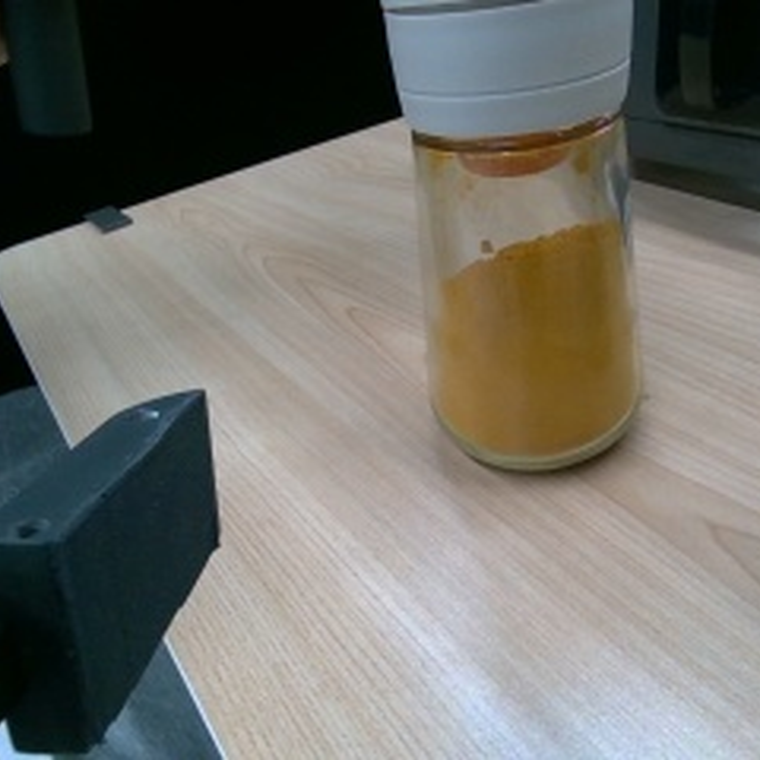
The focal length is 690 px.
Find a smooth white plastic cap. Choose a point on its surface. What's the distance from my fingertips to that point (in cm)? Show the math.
Where the fingertips would meet: pixel (493, 433), depth ≈ 11.2 cm
Smooth white plastic cap: pixel (508, 68), depth ≈ 14.3 cm
Ahead = object depth - fingertip depth = 14.3 - 11.2 = 3.1 cm
Right of the fingertips ≈ 0.6 cm
Down from the fingertips ≈ -7.4 cm
Total distance = √(ahead² + right² + down²) = √(3.1² + 0.6² + (-7.4)²) = 8.0 cm
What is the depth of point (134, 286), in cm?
36.2
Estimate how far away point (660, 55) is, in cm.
32.2
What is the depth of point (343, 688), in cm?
15.7
